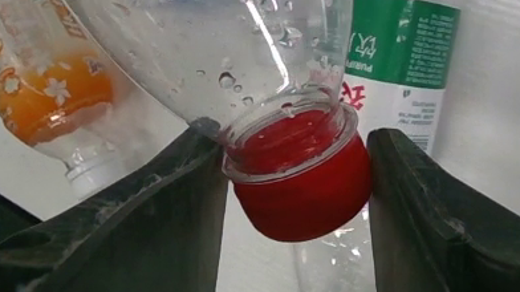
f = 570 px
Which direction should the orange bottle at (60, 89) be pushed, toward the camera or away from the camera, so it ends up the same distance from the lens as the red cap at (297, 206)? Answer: toward the camera
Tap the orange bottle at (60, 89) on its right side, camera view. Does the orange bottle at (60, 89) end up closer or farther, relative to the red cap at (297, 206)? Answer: farther
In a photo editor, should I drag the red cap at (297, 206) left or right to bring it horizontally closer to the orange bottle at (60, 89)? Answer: left
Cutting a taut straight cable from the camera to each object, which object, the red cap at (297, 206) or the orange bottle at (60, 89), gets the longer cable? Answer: the orange bottle
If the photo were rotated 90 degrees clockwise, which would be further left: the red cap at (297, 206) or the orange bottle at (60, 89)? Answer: the red cap
